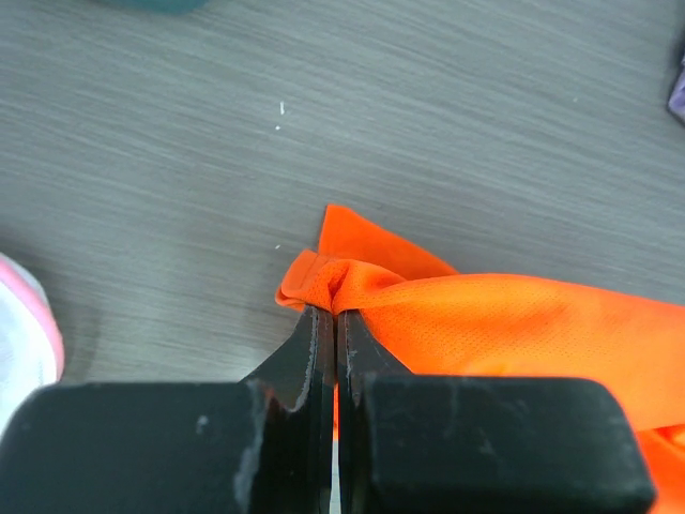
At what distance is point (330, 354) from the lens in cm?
9.6

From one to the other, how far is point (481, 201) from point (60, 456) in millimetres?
400

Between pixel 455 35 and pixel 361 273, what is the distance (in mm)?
345

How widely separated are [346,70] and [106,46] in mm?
196

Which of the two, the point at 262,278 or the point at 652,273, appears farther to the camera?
the point at 652,273

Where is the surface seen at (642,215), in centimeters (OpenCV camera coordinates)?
(31.1, -4.5, 43.1)

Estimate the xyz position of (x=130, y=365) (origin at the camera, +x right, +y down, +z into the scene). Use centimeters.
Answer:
(-17.0, 8.4, 33.2)

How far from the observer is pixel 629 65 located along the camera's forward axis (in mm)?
431

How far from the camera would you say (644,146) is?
0.434 metres

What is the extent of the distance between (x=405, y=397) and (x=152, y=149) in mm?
358

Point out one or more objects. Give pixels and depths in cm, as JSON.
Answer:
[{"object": "cloth", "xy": [428, 301], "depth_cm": 14.9}]

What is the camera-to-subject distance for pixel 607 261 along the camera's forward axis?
1.383ft

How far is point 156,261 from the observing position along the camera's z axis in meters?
0.337

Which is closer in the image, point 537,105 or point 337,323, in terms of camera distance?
point 337,323

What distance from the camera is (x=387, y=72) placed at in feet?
1.244

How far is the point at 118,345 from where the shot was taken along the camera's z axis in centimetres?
33.0

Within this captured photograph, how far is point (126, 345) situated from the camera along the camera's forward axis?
33.1 cm

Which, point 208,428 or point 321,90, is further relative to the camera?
point 321,90
